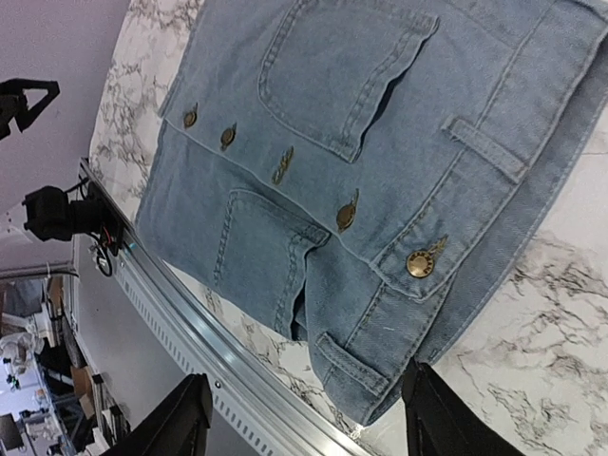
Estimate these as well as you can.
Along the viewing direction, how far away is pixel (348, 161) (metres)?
0.222 metres
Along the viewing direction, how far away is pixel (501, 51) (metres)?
0.153 metres
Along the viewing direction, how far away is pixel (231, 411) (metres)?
0.347 metres
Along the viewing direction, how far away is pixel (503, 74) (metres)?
0.153 metres
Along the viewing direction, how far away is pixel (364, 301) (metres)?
0.205 metres
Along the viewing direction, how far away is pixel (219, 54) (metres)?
0.311 metres
